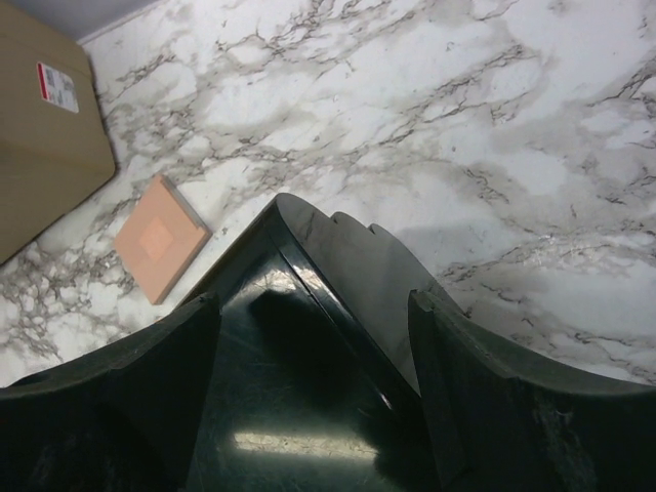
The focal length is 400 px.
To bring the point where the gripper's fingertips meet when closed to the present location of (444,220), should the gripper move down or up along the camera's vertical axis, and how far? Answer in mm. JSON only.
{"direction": "up", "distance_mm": 41}

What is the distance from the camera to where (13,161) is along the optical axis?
15.18 inches

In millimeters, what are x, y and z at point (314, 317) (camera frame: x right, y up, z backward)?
(-6, -25, -146)

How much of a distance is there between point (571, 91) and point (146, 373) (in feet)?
1.036

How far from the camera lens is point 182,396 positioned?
0.110 m

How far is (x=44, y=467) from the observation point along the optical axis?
6.0 cm

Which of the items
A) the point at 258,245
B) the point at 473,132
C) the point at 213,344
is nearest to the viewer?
the point at 213,344

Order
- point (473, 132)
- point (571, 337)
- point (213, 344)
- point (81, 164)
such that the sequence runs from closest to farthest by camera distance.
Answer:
point (213, 344), point (571, 337), point (473, 132), point (81, 164)

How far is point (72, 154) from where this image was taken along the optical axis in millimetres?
426

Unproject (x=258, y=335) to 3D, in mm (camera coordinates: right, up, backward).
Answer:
(-28, -34, -156)

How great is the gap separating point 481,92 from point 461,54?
3.7cm

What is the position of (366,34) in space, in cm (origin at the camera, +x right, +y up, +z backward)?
(3.1, 19.0, -35.4)

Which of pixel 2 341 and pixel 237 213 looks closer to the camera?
pixel 237 213

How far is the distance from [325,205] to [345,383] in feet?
0.772

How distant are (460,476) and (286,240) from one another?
9.5cm

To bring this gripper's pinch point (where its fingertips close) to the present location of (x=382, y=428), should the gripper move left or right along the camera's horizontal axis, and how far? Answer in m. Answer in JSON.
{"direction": "right", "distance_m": 0.023}

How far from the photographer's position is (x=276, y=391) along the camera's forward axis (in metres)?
0.152

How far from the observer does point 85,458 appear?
0.067 meters

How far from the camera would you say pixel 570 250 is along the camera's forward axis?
273mm

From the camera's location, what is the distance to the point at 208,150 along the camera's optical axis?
0.426 metres

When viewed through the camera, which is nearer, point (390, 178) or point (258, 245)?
point (258, 245)

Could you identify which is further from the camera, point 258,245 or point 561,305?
point 561,305

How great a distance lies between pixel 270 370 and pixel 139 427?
7.1 cm

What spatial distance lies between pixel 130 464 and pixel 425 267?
0.264 metres

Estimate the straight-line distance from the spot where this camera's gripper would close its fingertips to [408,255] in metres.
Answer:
0.170

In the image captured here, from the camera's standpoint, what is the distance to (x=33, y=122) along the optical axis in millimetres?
397

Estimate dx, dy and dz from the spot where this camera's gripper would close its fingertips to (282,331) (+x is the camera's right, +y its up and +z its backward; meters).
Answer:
(-0.013, -0.012, -0.003)
